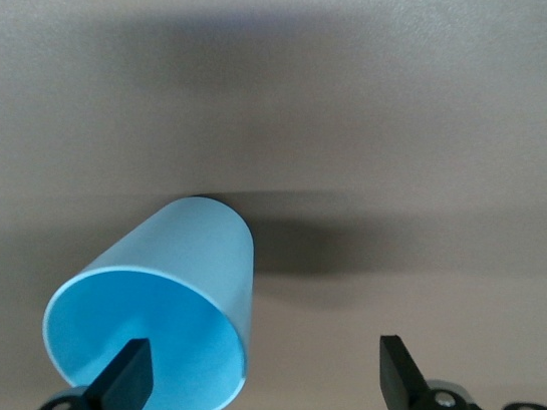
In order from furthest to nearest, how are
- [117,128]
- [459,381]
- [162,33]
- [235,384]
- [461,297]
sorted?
[459,381]
[461,297]
[117,128]
[162,33]
[235,384]

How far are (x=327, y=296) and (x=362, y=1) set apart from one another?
15.7 cm

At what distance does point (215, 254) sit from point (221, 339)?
0.175 ft

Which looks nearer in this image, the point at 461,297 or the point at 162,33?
the point at 162,33

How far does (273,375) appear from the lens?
26.2 centimetres

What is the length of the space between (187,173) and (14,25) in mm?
103

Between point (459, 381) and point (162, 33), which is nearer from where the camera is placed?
point (162, 33)

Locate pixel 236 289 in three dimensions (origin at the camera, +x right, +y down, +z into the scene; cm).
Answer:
(-1.5, 3.3, 15.6)

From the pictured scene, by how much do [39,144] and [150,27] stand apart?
88 mm

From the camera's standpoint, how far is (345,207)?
0.671ft

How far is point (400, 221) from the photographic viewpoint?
0.672 ft

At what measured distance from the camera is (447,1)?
0.522 feet

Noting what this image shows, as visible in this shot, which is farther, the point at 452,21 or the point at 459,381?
the point at 459,381

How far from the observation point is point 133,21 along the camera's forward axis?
177 mm

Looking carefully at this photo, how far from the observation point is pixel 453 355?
24.0cm

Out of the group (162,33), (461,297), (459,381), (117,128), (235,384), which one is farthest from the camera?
(459,381)

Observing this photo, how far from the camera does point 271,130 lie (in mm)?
192

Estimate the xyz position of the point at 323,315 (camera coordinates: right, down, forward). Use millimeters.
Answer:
(31, 67, 237)

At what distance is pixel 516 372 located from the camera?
0.241 m

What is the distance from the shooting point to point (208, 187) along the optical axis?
0.683 ft

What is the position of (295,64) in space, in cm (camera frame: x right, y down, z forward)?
(1.0, -6.5, 17.7)

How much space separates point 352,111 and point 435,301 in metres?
0.123

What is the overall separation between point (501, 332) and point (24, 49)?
0.301m
